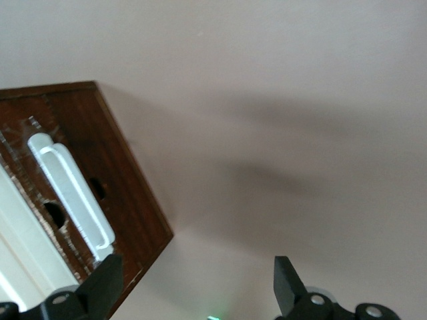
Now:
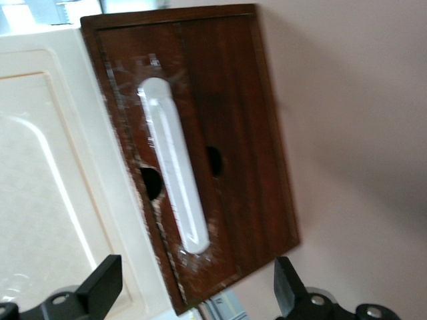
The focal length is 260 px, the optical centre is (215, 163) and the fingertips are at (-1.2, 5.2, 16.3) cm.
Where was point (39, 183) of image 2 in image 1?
out of view
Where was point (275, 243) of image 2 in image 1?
[158, 238]
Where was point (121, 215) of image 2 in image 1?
[35, 248]
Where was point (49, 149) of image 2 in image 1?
out of view
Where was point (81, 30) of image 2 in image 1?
out of view
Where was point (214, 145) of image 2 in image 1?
[95, 176]
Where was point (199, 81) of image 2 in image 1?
[71, 133]
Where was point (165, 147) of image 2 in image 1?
[62, 181]
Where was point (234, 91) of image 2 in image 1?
[97, 137]
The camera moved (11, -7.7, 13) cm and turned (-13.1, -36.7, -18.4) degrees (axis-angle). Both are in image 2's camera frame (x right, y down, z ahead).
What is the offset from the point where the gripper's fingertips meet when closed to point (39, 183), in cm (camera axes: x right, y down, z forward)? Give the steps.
Match in image 1: out of view, so can't triangulate
Depth by eye ≈ 25.1 cm
Right of the camera ≈ -17.2 cm
Down from the camera ≈ 1.9 cm
From the fingertips = (right, down, depth) − fingertips = (-17.2, 1.9, 25.1) − (-1.2, 5.2, 16.3) = (-16.0, -3.3, 8.8) cm
Would closing now pinch that exact spot? no
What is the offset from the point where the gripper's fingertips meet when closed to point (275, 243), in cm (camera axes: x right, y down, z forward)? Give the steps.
Match in image 1: (158, 238)
Lens distortion: small
Without the rotation = (158, 238) rotated by (13.1, 36.7, 18.4) degrees = (317, 184)
Parallax in y = 184 − 243 = -59 px
Pixels from centre = 184 − 163 = 21 px
Depth = (focal length × move down − pixels from centre × move ahead) ÷ parallax = (260 × (-7.7) − 21 × 13) ÷ (-59) = (-2002 − 273) ÷ (-59) = -2275 ÷ (-59) = 38.6 cm
Right of the camera = (x − centre x) × depth ÷ focal length = (275 − 215) × 38.6 ÷ 260 = 8.9 cm
Down from the camera = (y − centre y) × depth ÷ focal length = (243 − 163) × 38.6 ÷ 260 = 11.9 cm
From the fingertips = (right, down, depth) − fingertips = (8.9, 11.9, 38.6) − (-1.2, 5.2, 16.3) = (10.1, 6.7, 22.3) cm
Would closing now pinch that exact spot? no
